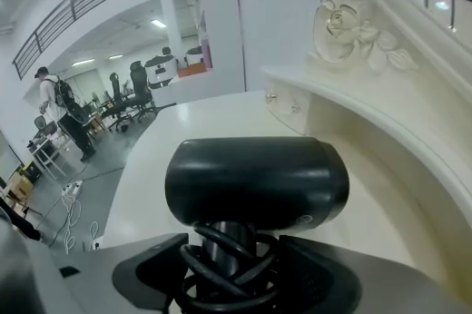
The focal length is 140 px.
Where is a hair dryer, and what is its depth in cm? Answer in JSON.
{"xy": [256, 181], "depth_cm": 7.3}
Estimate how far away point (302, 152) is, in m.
0.077
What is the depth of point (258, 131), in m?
0.242
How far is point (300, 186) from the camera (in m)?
0.071
